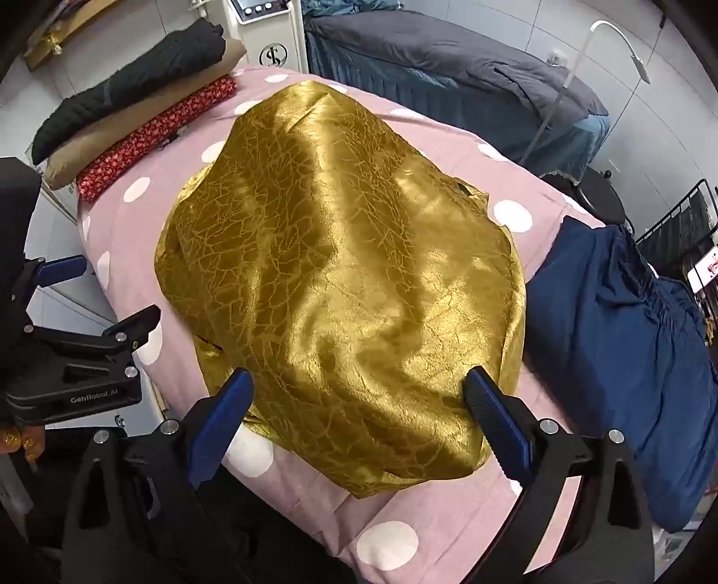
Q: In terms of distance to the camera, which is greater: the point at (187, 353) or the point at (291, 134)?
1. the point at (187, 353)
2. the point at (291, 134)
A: 1
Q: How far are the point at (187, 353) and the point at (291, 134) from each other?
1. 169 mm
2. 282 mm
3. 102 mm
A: 2
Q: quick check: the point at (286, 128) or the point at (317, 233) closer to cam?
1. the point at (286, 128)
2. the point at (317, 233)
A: 2
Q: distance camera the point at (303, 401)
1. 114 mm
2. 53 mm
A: 1
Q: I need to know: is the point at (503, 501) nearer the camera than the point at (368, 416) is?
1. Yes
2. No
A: 2
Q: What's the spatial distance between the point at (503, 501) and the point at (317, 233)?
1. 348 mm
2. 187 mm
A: 1
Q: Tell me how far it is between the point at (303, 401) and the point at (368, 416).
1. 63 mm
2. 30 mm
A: 2
